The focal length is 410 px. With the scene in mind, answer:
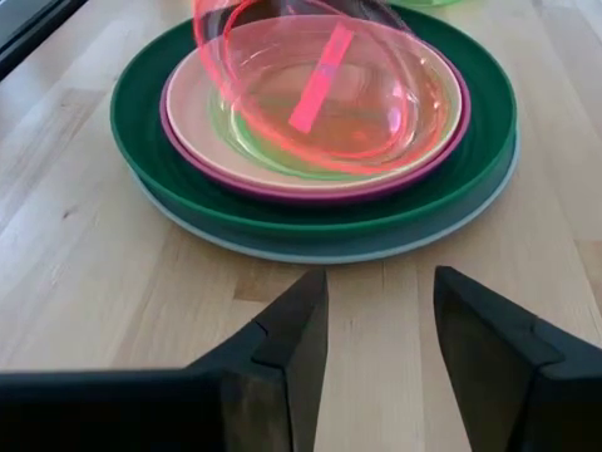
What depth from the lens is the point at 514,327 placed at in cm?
6.8

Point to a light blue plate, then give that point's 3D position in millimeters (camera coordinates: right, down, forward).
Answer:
(498, 177), at (113, -28, 224)

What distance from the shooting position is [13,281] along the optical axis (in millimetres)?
224

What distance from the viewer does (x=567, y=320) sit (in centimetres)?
18.7

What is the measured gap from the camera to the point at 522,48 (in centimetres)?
35.4

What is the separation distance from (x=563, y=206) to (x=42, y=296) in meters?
0.29

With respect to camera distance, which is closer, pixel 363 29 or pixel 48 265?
pixel 48 265

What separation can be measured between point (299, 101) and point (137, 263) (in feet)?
0.47

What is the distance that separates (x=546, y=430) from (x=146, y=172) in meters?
0.22

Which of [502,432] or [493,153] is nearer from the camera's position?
[502,432]

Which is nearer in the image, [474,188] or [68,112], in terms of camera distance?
[474,188]

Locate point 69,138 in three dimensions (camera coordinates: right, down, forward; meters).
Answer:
(-0.158, -0.060, 0.298)

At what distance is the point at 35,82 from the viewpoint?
347 millimetres

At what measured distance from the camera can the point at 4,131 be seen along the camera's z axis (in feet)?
1.00

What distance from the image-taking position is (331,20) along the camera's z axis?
11.68 inches

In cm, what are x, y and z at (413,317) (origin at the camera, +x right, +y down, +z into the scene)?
(5.5, 4.4, 19.5)

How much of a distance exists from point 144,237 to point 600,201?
271mm

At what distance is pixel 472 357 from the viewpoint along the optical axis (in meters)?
0.08
